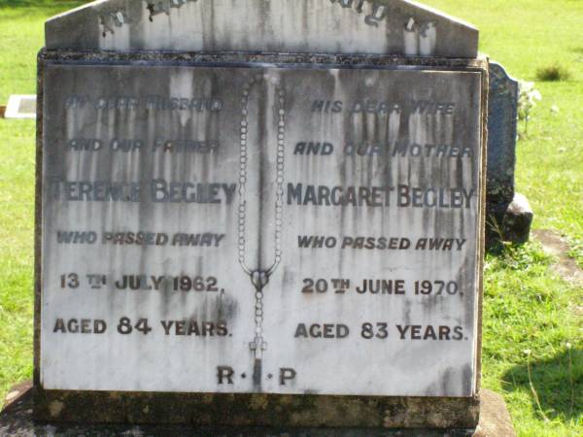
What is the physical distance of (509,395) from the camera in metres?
4.40

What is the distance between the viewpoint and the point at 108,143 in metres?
3.36

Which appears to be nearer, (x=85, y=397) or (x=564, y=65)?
(x=85, y=397)

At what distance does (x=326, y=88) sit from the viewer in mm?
3342

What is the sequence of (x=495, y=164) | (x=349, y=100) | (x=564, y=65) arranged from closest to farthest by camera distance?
1. (x=349, y=100)
2. (x=495, y=164)
3. (x=564, y=65)

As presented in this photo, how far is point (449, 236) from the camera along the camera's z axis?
11.1ft

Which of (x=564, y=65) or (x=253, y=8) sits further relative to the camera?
(x=564, y=65)

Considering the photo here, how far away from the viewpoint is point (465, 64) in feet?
11.0

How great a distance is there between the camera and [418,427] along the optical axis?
3.47 m

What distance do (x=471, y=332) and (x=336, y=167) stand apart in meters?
0.77

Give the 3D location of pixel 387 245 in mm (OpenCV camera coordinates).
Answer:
(342, 96, 3391)

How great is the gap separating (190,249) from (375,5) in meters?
1.08

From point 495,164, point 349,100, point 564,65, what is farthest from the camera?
point 564,65

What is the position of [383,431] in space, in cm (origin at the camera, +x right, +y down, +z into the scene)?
(33, 78, 346)

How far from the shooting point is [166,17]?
11.1 feet

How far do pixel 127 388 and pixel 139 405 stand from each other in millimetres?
84

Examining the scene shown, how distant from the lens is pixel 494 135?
6.75 metres

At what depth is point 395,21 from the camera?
11.0ft

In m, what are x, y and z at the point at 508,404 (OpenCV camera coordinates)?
(0.99, 0.85, 4.32)

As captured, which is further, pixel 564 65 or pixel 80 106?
pixel 564 65

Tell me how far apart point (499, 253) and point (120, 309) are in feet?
11.7

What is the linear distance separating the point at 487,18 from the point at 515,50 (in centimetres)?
581

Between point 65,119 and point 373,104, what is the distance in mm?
1091
